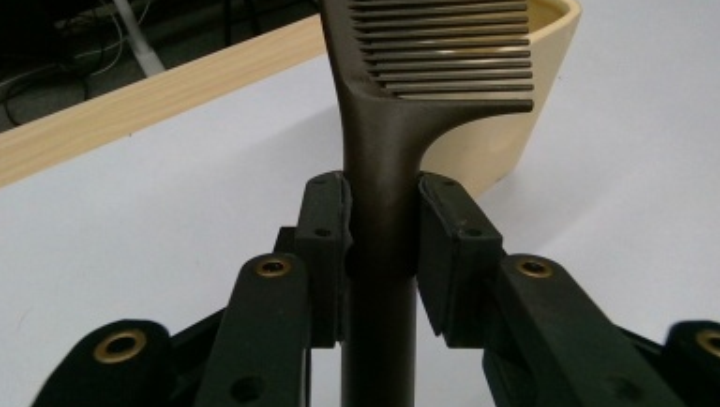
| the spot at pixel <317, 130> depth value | 0.299 metres |
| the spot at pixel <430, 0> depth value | 0.102 metres |
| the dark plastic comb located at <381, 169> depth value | 0.096 metres |
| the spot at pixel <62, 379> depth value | 0.052 metres |
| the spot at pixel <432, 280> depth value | 0.089 metres |
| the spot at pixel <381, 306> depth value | 0.095 metres |
